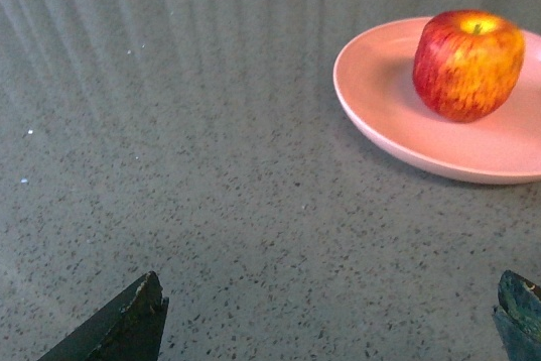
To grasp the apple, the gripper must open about 0.067 m.
